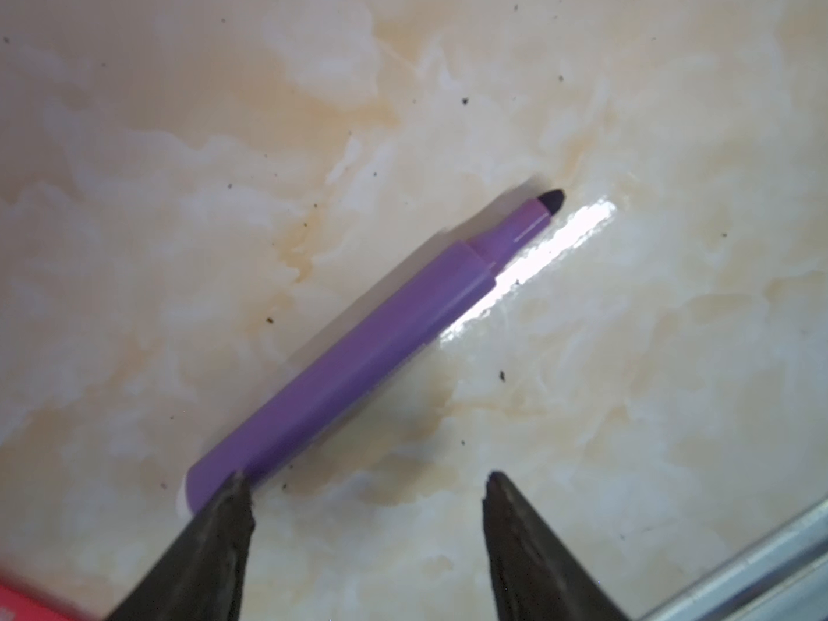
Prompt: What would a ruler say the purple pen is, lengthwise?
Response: Looks like 12.5 cm.

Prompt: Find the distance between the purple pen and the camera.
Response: 9.8 cm from the camera.

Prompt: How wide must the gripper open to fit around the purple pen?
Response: roughly 1.5 cm

